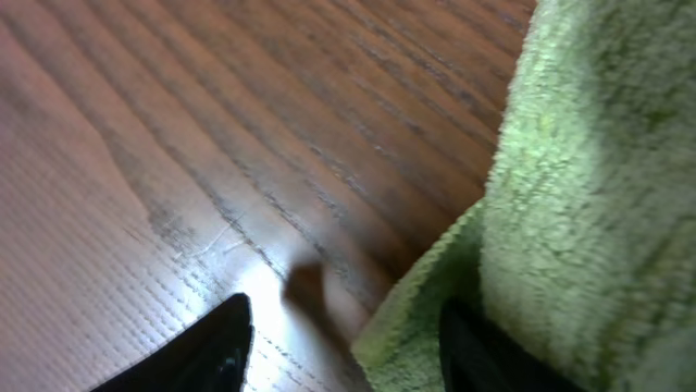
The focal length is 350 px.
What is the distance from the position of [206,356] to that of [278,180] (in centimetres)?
5.5

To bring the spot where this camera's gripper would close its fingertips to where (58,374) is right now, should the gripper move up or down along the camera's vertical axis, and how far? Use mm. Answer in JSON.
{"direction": "down", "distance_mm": 29}

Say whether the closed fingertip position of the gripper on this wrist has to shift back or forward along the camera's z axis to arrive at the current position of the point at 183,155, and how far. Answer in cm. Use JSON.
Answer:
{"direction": "forward", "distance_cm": 2.0}

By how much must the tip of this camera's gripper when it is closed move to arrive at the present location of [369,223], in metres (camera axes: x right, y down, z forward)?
(0.007, -0.026, 0.008)

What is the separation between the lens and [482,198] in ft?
0.311

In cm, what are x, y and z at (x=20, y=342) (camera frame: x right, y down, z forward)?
(-11.9, 5.4, 12.9)

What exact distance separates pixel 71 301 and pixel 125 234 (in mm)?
33

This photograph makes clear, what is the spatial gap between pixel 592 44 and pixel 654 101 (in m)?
0.018

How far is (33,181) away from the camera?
12.7 cm

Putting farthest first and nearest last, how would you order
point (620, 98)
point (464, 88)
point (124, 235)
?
1. point (124, 235)
2. point (464, 88)
3. point (620, 98)

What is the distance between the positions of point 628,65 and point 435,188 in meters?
0.050

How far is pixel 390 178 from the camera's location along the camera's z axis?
0.332 ft

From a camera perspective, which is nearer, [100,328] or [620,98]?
[620,98]

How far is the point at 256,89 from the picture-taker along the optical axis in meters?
0.110

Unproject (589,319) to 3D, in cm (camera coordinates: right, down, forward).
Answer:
(5.1, 2.6, 7.2)

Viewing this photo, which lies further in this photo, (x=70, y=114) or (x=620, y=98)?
(x=70, y=114)

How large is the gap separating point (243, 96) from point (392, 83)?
0.046 metres

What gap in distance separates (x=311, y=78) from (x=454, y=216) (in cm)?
5.8

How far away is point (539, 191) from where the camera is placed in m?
0.081

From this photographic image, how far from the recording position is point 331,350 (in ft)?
0.344

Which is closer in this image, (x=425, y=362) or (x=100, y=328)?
(x=425, y=362)

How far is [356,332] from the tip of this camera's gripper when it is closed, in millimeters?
11

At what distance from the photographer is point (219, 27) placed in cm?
11.2

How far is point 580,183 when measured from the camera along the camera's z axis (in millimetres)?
77

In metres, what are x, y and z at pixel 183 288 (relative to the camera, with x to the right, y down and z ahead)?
(-0.053, 0.031, 0.115)

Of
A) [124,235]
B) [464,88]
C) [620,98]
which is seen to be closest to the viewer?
[620,98]

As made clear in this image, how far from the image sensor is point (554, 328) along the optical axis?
0.247 ft
